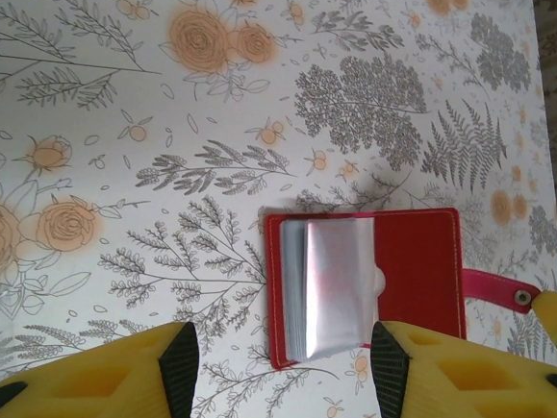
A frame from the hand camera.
Question: Nearer to camera: pixel column 249, row 411, or pixel column 80, row 379? Use a full sentence.
Answer: Of pixel column 249, row 411 and pixel column 80, row 379, the lower depth value goes to pixel column 80, row 379.

Question: nearer the camera? pixel column 395, row 299 or pixel column 475, row 178
Use a full sentence.
Answer: Between pixel column 395, row 299 and pixel column 475, row 178, the lens is nearest to pixel column 395, row 299.

Question: Determine whether the red cover at column 418, row 256 is located at a distance greater than 30 inches from the camera.
Answer: no

Question: What's the z-distance of pixel column 366, row 259 from the camera? Use inches. Use a full sentence.
Answer: As far as I can tell, pixel column 366, row 259 is 10.9 inches from the camera.

Question: How far from the camera would you say pixel column 520, row 84 is? Use inches. Use a full sentence.
Answer: The estimated depth of pixel column 520, row 84 from the camera is 18.3 inches.

Question: distance from camera to pixel column 52, row 349? Use inches. Use a full sentence.
Answer: Along the camera's viewing axis, pixel column 52, row 349 is 7.5 inches out.

Question: Find the real distance, not the image one, between the red cover at column 418, row 256 and pixel column 52, row 349. Use inches. Use a full sentence.
Answer: Measured in 3D, the distance from the red cover at column 418, row 256 to pixel column 52, row 349 is 9.4 inches.

